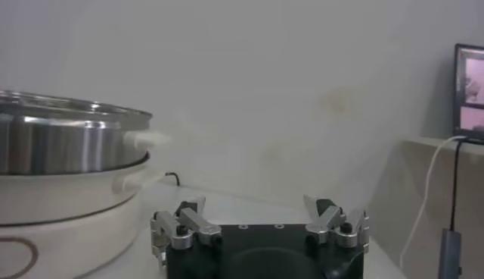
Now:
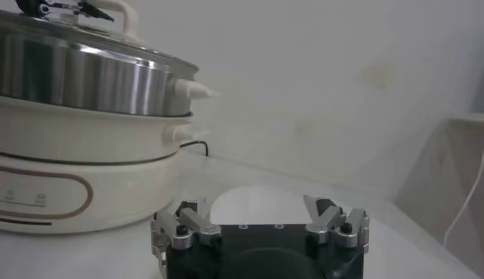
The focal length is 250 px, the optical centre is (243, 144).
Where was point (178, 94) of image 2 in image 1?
[127, 147]
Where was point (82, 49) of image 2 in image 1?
[26, 121]
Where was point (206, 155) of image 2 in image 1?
[178, 185]
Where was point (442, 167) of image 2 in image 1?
[400, 187]
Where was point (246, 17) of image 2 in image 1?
[210, 53]
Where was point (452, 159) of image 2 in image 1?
[409, 179]
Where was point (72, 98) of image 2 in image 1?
[20, 166]
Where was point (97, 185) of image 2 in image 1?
[43, 243]
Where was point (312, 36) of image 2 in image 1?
[274, 69]
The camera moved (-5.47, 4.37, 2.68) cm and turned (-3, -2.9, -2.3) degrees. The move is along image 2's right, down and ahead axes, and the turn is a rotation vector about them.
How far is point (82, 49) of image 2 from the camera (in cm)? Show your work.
Match in image 1: (26, 121)
Lens distortion: small
Corrected for the turn = (26, 121) rotated by (3, 2.9, 2.3) degrees = (47, 101)
Disparity in y = 101 − 49 = 52 px
Pixels from centre = 101 − 144 = -43 px
Depth = (focal length × move down − pixels from centre × move ahead) ÷ disparity = (250 × 4.37 − (-43) × 2.68) ÷ 52 = (1092.5 − (-115.24)) ÷ 52 = 1207.74 ÷ 52 = 23.2 cm
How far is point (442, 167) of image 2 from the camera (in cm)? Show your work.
Match in image 1: (400, 187)
Lens distortion: small
Corrected for the turn = (400, 187) rotated by (3, 2.9, 2.3) degrees = (415, 182)
Disparity in x = 415 − 442 = -27 px
Pixels from centre = 415 − 243 = 172 px
Depth = (focal length × move right − pixels from centre × move ahead) ÷ disparity = (250 × (-5.47) − 172 × 2.68) ÷ (-27) = (-1367.5 − 460.96) ÷ (-27) = -1828.46 ÷ (-27) = 67.7 cm
